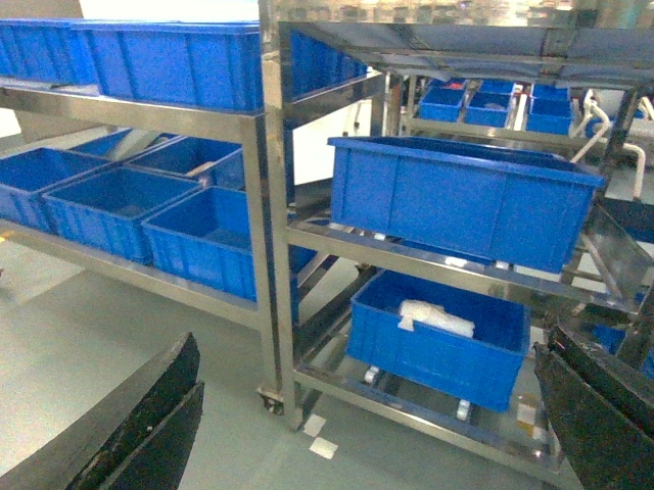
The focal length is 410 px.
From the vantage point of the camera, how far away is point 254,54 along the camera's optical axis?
31.73 inches

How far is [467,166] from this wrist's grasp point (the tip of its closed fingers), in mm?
663

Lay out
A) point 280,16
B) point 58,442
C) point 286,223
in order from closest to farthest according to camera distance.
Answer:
point 58,442 → point 280,16 → point 286,223

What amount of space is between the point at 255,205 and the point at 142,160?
103.9 cm

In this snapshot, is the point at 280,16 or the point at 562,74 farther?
the point at 562,74

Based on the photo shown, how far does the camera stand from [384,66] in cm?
115.0

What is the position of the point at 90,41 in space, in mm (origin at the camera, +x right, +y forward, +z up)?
(-559, 934, 489)

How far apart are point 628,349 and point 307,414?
2.890ft

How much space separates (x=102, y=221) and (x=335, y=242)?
84.3 centimetres

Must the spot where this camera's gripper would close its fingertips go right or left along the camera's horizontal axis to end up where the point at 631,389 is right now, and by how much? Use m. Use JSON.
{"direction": "right", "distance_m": 0.045}

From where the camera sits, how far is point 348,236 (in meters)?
0.81

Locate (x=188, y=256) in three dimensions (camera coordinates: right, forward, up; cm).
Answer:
(-41.0, 114.7, -0.4)

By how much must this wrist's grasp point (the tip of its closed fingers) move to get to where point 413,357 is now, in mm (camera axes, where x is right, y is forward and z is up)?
(181, 916, -230)

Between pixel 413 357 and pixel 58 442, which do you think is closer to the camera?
pixel 58 442

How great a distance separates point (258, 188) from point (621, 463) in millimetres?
826

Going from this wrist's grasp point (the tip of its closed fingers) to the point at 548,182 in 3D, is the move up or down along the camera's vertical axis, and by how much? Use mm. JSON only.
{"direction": "up", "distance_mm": 140}

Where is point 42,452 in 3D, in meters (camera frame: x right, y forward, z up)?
(-0.047, 0.066, -0.032)

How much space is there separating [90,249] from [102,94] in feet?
1.84

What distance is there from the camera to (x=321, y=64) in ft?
3.51

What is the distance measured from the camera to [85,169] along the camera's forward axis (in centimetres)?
169.2

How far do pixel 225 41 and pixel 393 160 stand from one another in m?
0.39

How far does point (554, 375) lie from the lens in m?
0.10

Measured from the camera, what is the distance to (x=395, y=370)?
105.1 centimetres

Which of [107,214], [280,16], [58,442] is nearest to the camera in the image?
[58,442]

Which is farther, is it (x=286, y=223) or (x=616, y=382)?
(x=286, y=223)

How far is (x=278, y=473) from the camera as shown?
109.0 cm

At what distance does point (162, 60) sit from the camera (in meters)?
0.87
